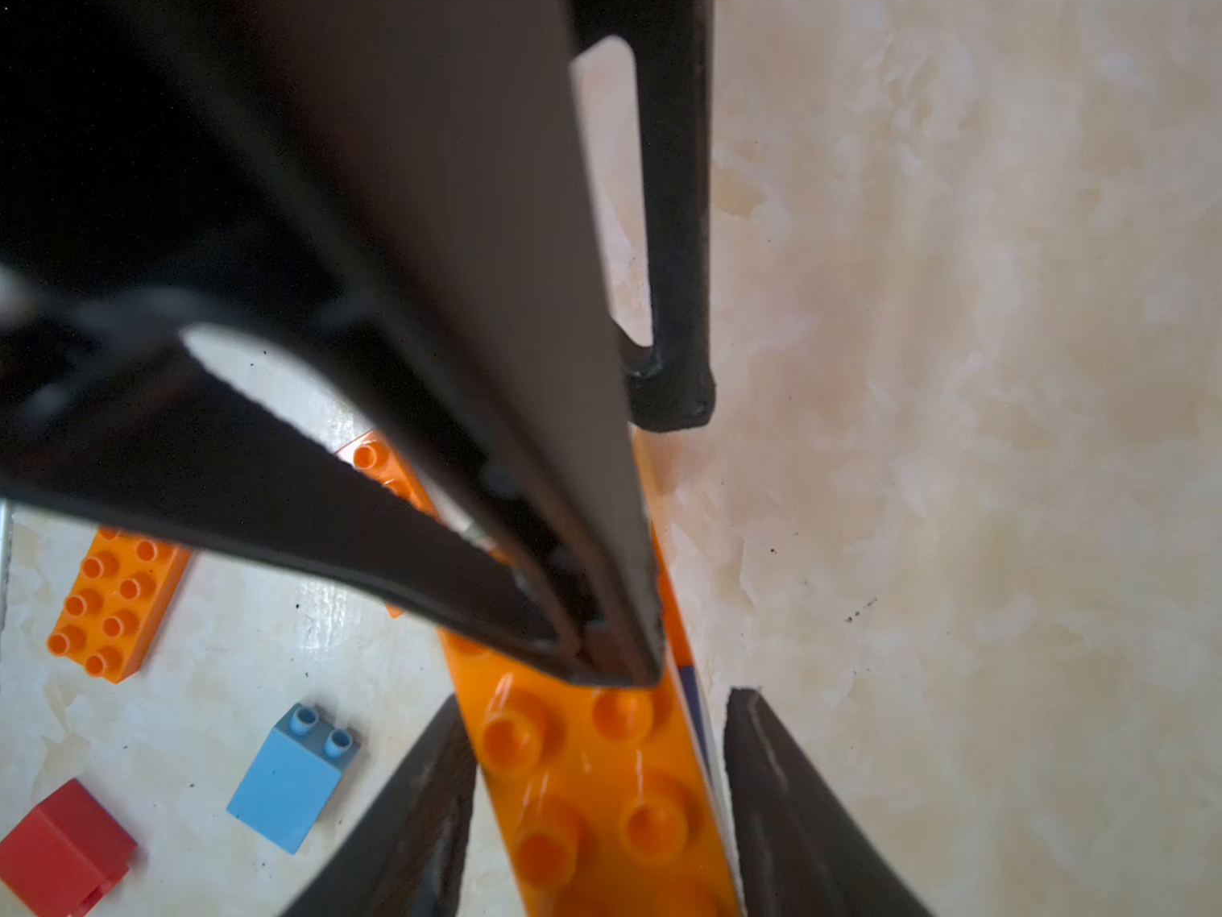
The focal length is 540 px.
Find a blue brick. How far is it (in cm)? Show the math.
Position in the image: (288, 784)
Edge pixels: (257, 754), (329, 797)
Size in the image = √((329 − 257)² + (797 − 754)²) = 84 px
Real size ≈ 3.2 cm
Depth = focal length × real size / size in the image = 540 × 3.2 / 84 = 20.6 cm
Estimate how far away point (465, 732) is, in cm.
8.9
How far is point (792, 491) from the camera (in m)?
0.214
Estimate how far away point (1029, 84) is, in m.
0.201
